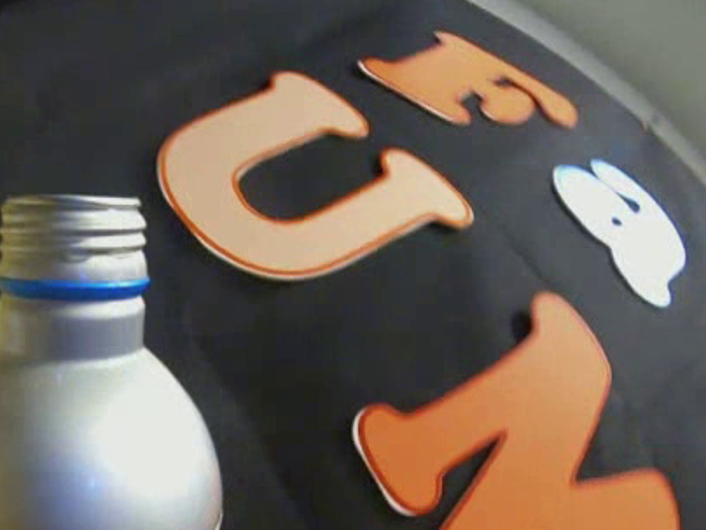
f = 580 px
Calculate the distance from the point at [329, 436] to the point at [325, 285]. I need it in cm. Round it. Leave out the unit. 15
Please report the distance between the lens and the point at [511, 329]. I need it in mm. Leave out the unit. 546
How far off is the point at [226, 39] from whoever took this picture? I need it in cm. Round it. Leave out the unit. 74
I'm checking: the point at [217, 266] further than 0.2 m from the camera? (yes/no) Yes.
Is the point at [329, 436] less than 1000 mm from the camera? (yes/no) Yes.
